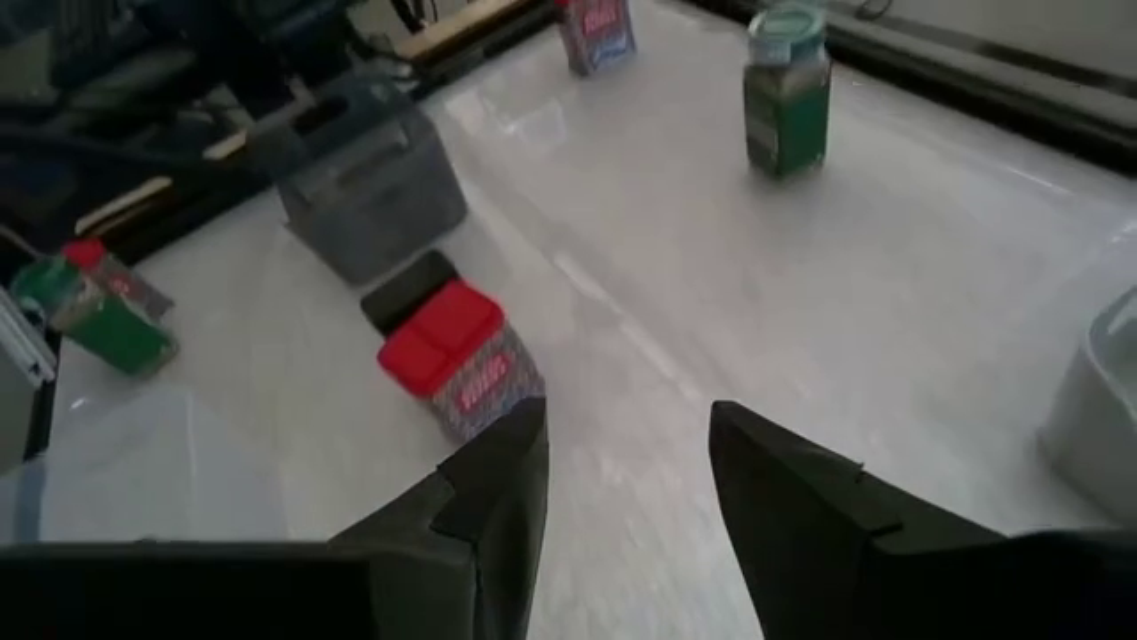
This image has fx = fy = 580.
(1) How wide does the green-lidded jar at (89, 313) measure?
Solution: Close to 4.5 cm.
